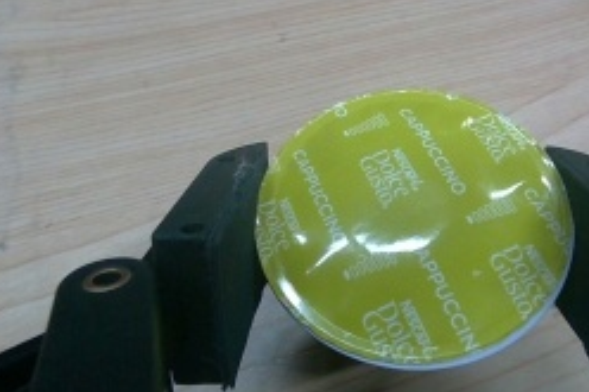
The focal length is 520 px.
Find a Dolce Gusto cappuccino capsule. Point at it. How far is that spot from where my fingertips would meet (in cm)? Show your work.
Where the fingertips would meet: pixel (400, 203), depth ≈ 11.4 cm
Dolce Gusto cappuccino capsule: pixel (414, 229), depth ≈ 7.5 cm
Forward = object depth - fingertip depth = 7.5 - 11.4 = -3.9 cm
Right of the fingertips ≈ -0.1 cm
Down from the fingertips ≈ 0.1 cm
Straight-line distance = sqrt(forward^2 + right^2 + down^2) = sqrt((-3.9)^2 + (-0.1)^2 + 0.1^2) = 3.9 cm
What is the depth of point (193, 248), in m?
0.07
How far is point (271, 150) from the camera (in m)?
0.16
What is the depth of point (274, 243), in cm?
7.8
